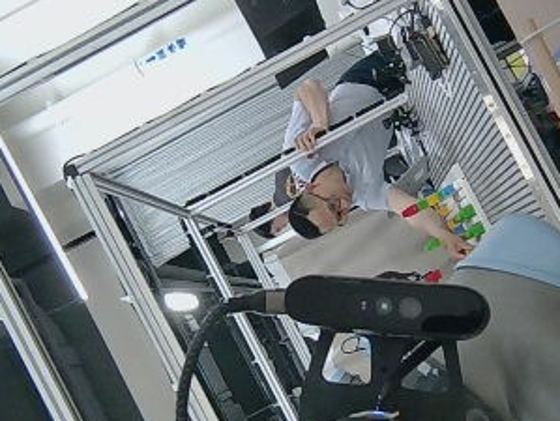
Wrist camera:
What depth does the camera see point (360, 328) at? It's 353 millimeters away.
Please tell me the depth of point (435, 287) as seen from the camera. It's about 352 millimeters away.
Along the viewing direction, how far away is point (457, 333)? 350 millimeters or so.
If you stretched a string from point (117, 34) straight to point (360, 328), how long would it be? Best guess: 1188 millimeters.
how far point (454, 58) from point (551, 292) Approximately 1756 millimeters.
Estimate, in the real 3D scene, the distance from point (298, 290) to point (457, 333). Looks like 68 millimeters.
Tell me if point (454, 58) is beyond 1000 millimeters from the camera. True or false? true
